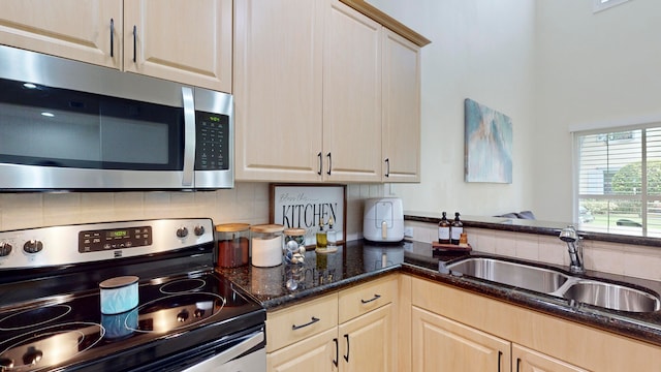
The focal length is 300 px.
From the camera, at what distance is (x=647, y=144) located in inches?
144

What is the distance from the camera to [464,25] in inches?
121

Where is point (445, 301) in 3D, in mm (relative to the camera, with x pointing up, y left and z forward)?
(-520, -520, 1357)

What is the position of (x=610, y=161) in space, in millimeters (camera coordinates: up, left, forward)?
(318, -3677, 3939)

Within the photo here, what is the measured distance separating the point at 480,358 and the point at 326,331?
0.64m

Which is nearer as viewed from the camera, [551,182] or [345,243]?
[345,243]

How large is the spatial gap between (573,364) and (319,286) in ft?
2.97

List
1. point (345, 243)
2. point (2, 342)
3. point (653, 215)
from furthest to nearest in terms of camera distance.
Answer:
point (653, 215), point (345, 243), point (2, 342)

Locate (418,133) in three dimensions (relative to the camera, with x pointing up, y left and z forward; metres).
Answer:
(0.36, -0.60, 2.04)

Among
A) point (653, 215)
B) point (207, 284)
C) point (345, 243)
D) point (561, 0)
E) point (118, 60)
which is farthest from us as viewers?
point (561, 0)

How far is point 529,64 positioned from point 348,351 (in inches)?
188

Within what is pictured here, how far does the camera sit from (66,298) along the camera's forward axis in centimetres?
103

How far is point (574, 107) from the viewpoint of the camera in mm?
4152

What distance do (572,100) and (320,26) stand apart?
4334mm

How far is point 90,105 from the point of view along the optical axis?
943mm

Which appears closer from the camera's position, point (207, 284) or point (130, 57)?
point (130, 57)

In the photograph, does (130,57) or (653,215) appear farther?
(653,215)

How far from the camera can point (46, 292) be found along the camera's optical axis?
1.01 metres

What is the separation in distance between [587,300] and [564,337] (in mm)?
440

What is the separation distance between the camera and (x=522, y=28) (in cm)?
414

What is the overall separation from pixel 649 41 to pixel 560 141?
1393mm

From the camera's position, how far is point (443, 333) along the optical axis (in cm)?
136

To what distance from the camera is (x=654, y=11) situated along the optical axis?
141 inches
